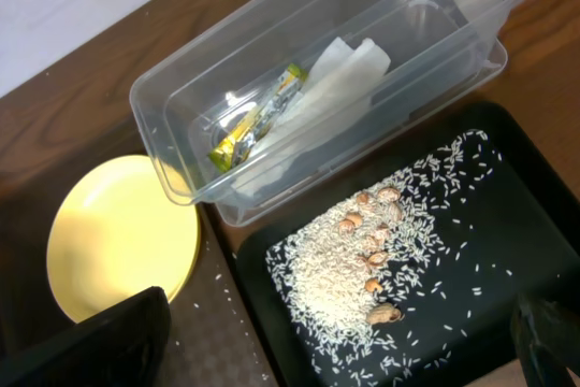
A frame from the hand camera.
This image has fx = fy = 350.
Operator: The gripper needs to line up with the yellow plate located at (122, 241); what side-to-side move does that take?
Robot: Left 9.4 inches.
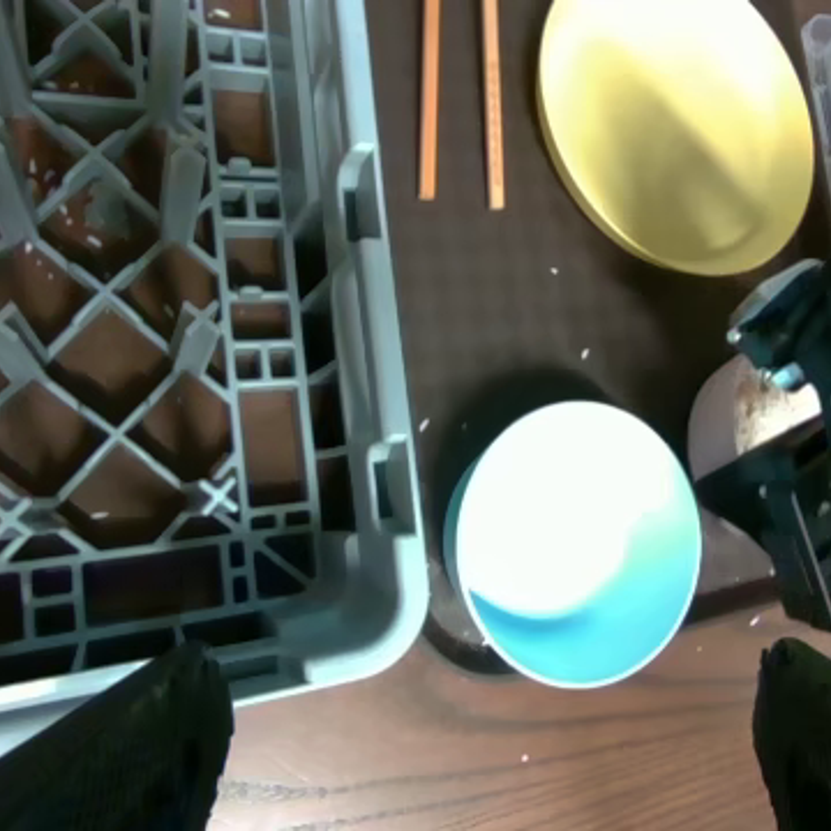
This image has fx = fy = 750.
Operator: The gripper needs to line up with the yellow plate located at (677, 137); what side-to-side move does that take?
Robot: Right 4.3 inches.
